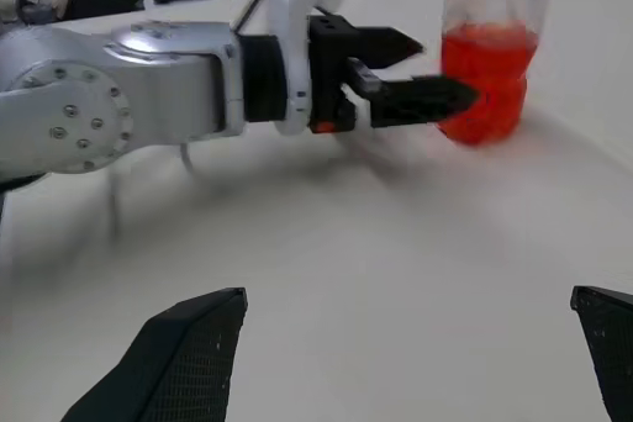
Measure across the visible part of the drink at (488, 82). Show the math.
Actual size ~ 8.3 cm
Edge pixels: (486, 144), (490, 24)
Apparent size = sqrt((490 - 486)**2 + (144 - 24)**2) = 120 px
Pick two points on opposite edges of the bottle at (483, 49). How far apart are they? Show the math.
Actual size ~ 5.8 cm
Edge pixels: (441, 45), (532, 55)
Apparent size = sqrt((532 - 441)**2 + (55 - 45)**2) = 92 px
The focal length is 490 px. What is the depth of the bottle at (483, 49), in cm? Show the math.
Distance from the camera = focal length * actual size / apparent size = 490 * 5.8 / 92 = 30.9 cm
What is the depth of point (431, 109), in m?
0.289
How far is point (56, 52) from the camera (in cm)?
22.5
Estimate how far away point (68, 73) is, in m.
0.226
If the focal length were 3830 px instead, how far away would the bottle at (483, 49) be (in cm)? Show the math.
Distance from the camera = focal length * actual size / apparent size = 3830 * 5.8 / 92 = 241.5 cm
